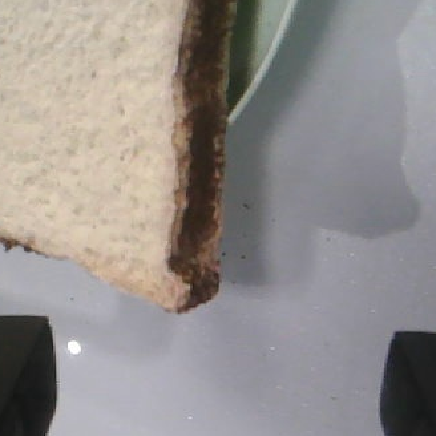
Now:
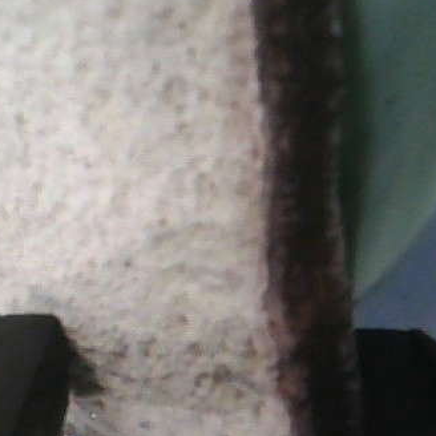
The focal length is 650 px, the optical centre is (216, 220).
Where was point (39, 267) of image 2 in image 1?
[33, 90]
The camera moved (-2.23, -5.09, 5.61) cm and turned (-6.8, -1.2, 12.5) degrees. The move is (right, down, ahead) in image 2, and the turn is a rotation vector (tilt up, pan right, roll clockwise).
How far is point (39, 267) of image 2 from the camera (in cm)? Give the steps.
In image 1: (33, 90)
Lens distortion: small
Corrected for the turn = (33, 90) rotated by (6.8, 1.2, -12.5) degrees = (10, 52)
Parallax in y = 52 - 267 = -215 px
Pixels from centre = 52 - 220 = -168 px
Depth = (focal length * move down - pixels from centre * move ahead) / parallax = (650 * (-5.09) - (-168) * 5.61) / (-215) = (-3308.5 - (-942.48)) / (-215) = -2366.02 / (-215) = 11.0 cm
